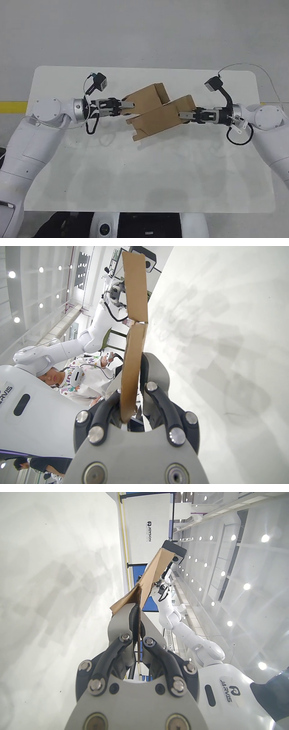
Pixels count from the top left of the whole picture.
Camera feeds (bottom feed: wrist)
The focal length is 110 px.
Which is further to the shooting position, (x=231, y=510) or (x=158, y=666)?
(x=231, y=510)

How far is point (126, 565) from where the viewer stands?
2.896m

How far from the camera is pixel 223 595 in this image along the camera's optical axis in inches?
172.36

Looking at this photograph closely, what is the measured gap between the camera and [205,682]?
0.388 meters

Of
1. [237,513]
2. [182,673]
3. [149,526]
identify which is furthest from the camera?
[237,513]

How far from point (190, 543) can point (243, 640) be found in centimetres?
615.7

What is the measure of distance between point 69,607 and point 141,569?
3.033 m

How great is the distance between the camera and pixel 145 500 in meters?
2.146

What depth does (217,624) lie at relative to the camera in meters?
4.632

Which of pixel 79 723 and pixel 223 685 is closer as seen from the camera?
pixel 79 723

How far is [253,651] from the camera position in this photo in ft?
10.288

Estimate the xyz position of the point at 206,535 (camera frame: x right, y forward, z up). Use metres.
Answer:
(3.417, 5.093, 3.833)

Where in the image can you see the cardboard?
(147, 579)

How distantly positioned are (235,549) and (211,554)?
128.7cm

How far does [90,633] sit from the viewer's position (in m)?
0.334

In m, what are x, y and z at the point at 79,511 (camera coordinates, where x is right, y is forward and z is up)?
(-0.141, 0.243, 0.248)

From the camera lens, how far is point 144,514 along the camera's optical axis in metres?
2.278

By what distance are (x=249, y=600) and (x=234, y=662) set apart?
7.442 ft
